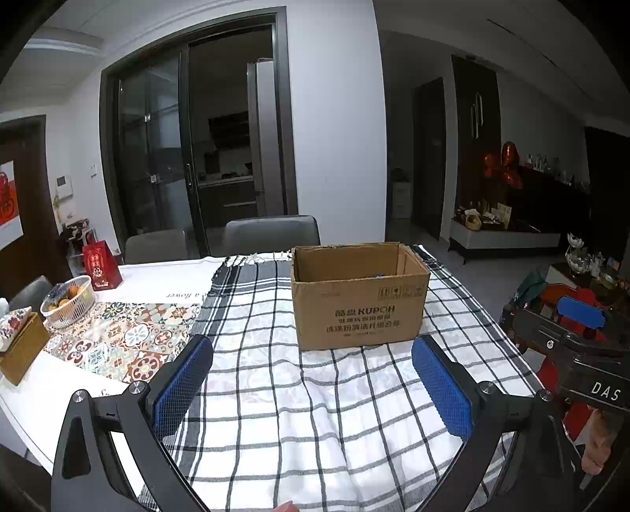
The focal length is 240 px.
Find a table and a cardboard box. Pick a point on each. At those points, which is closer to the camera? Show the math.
Table: at (165, 278), depth: about 73.3 cm
Cardboard box: at (360, 310), depth: about 39.0 cm
Compare the depths: 39.0 < 73.3
Answer: cardboard box
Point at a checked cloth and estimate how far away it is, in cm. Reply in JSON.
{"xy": [275, 413], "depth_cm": 31.8}
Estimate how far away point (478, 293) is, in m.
1.705
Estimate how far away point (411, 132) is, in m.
3.041
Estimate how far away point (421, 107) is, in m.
2.576
